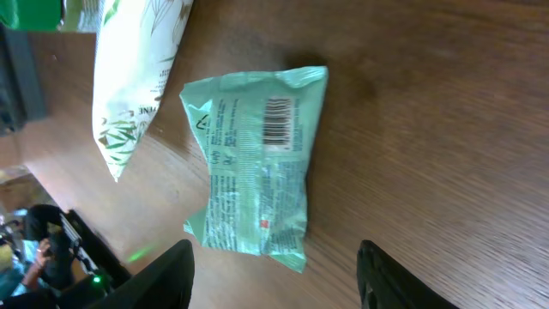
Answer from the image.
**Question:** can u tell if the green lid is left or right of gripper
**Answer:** left

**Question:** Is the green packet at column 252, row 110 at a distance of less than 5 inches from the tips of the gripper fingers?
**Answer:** yes

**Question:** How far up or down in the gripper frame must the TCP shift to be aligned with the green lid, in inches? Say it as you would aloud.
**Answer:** three inches up

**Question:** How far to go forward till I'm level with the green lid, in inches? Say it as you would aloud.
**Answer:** four inches

